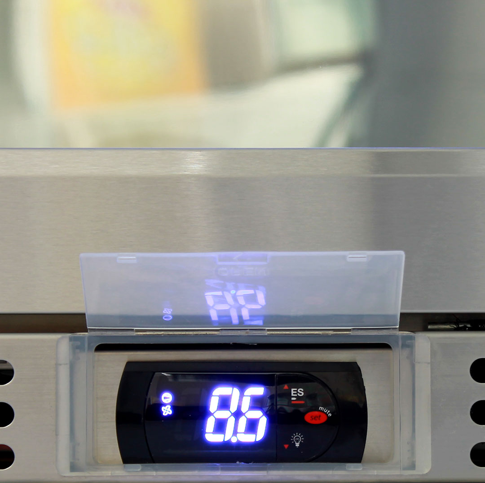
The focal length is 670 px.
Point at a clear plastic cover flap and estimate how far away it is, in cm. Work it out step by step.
Pixel: (243, 290)
Edges: (85, 290), (400, 290)
Size in pixels = 400 − 85 = 315 px
Physical size ≈ 10.0 cm
Distance = focal length × physical size / size in pixels = 670 × 10.0 / 315 = 21.3 cm
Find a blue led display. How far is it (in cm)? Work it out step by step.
Pixel: (229, 417)
Edges: (204, 435), (264, 394)
Size in pixels = √((264 − 204)² + (435 − 394)²) = 73 px
Physical size ≈ 2.3 cm
Distance = focal length × physical size / size in pixels = 670 × 2.3 / 73 = 21.1 cm
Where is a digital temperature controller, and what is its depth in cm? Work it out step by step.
Pixel: (240, 412)
Edges: (116, 412), (367, 412)
Size in pixels = 367 − 116 = 251 px
Physical size ≈ 8.1 cm
Distance = focal length × physical size / size in pixels = 670 × 8.1 / 251 = 21.6 cm
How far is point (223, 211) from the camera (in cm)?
21.5
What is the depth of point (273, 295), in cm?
21.4
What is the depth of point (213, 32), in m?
0.23
